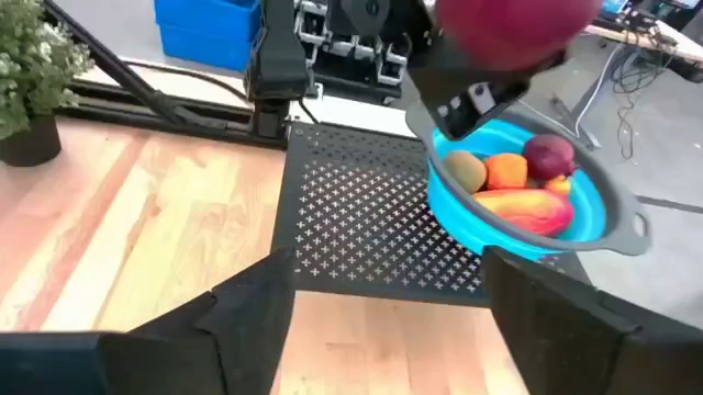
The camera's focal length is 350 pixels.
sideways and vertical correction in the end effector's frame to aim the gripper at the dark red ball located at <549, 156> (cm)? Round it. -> 18 centimetres to the right, then 3 centimetres down
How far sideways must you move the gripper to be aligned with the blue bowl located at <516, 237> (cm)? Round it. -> 12 centimetres to the right
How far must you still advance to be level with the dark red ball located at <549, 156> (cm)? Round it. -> 24 centimetres
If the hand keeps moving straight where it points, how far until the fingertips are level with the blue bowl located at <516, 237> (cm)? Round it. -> 15 centimetres
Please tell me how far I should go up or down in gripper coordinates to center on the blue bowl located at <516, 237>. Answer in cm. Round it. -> 7 centimetres down
